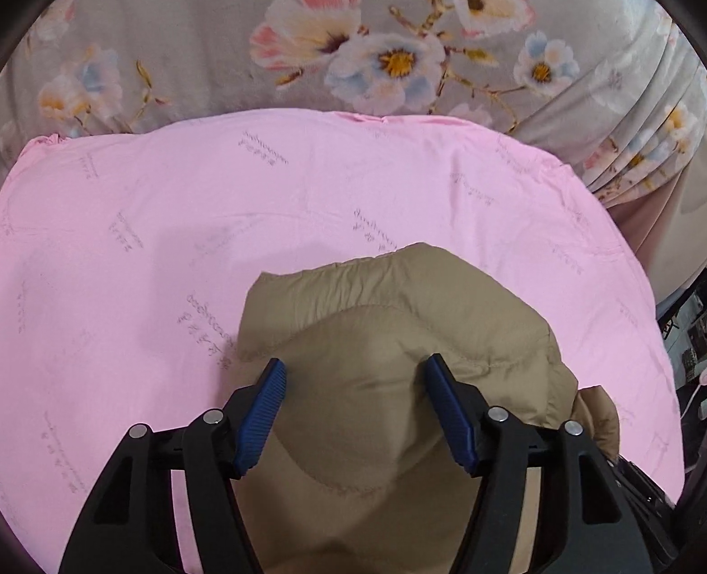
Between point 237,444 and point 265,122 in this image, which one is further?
point 265,122

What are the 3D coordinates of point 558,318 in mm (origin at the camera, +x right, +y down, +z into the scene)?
(283, 44, 306)

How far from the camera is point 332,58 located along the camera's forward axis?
360 millimetres

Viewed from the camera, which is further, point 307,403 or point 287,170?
point 287,170

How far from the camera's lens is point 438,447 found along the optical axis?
9.9cm

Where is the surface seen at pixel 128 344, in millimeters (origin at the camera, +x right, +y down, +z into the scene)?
(-223, 58, 205)

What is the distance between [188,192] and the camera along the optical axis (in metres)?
0.32

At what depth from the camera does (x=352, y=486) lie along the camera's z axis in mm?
99

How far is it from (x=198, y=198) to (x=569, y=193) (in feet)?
2.53

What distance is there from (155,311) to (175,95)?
16.60 inches

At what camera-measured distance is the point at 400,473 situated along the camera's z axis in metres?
0.10

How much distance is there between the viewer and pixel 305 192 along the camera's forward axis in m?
0.34

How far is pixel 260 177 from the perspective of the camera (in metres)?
0.35

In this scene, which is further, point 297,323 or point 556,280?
point 556,280

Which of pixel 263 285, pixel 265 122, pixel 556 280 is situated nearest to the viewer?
pixel 263 285

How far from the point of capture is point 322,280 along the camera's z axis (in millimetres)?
158

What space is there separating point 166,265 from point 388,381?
0.925 ft

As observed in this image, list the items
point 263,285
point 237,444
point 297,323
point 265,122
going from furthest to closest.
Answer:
point 265,122, point 263,285, point 297,323, point 237,444

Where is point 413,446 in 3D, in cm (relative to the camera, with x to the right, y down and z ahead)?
(2.5, 6.6, 9.9)

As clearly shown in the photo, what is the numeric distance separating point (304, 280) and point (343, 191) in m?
0.23

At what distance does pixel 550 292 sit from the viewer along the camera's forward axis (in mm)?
329

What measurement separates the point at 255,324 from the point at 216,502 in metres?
0.12

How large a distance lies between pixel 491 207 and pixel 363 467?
42.9 cm
